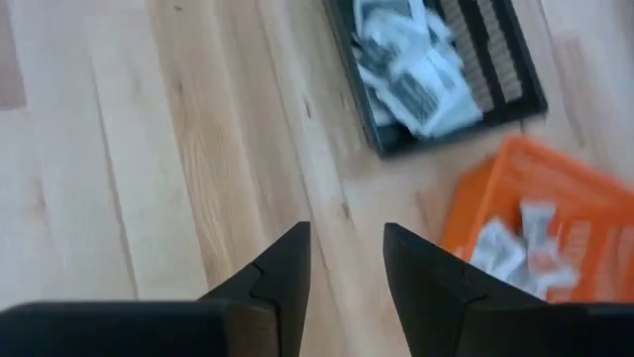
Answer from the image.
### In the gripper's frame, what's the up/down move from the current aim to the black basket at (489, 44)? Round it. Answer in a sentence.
In the wrist view, the vertical jog that puts the tool tip in line with the black basket is 0.07 m up.

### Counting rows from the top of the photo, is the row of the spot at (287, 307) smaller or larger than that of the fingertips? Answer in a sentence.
The row number is larger for the spot at (287, 307).

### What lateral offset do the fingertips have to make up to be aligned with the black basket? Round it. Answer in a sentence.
Lining my fingers up with the black basket takes a sideways move of 0.10 m to the right.

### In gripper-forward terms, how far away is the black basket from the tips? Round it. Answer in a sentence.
To be level with the black basket, the gripper must still advance 0.13 m.

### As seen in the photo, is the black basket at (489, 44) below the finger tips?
No.

